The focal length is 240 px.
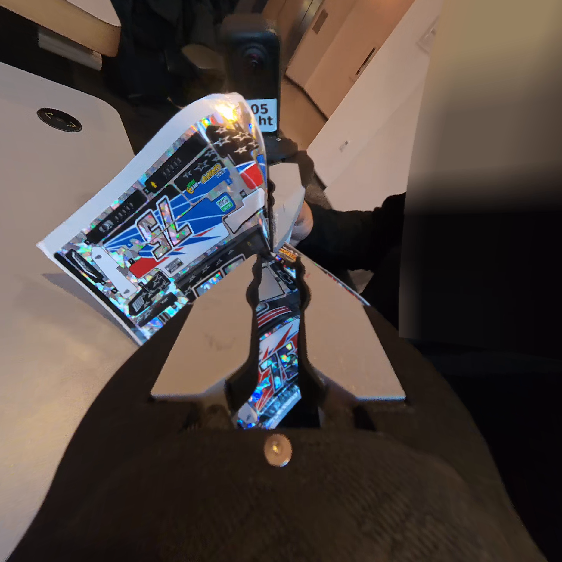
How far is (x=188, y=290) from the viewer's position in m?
0.148

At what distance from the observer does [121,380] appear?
0.067 metres

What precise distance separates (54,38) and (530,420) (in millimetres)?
609

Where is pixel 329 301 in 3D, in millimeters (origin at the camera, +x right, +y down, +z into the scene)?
(19, 8, 96)

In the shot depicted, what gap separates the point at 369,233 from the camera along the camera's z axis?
1.202 ft

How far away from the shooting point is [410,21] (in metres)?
2.054

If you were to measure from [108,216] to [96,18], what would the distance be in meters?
0.290

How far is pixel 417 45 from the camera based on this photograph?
2.044 metres

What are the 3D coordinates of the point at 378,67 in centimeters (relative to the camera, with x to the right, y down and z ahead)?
(90.2, -198.4, 226.0)

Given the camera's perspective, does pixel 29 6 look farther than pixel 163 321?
Yes

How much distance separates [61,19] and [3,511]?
0.407 metres

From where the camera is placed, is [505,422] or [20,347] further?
[505,422]

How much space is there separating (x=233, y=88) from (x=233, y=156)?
0.406 feet

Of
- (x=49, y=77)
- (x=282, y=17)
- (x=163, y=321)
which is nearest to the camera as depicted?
(x=163, y=321)

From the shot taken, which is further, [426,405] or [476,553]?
[426,405]

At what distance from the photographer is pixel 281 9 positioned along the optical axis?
15.268 feet

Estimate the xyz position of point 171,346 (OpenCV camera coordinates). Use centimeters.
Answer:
(-3.5, 2.1, 7.7)

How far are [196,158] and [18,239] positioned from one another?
6.02 inches

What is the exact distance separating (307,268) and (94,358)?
0.152 metres

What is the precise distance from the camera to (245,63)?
0.619 ft

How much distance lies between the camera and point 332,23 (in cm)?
498.8

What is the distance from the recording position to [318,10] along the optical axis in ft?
15.797

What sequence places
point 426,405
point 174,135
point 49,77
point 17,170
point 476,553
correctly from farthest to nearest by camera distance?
point 49,77 > point 17,170 > point 174,135 > point 426,405 > point 476,553
